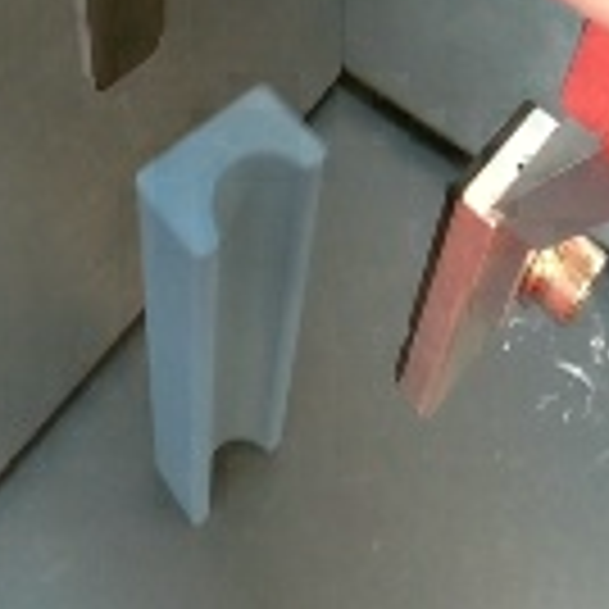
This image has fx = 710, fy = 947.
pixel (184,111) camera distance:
264 millimetres
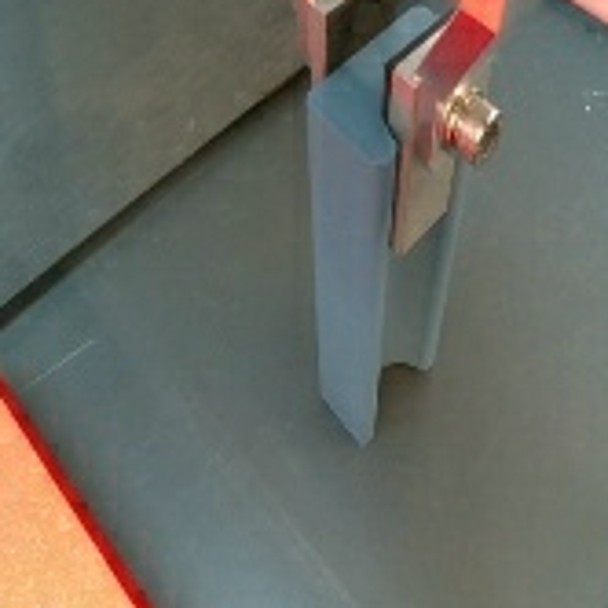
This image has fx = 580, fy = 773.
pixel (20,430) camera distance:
153 millimetres
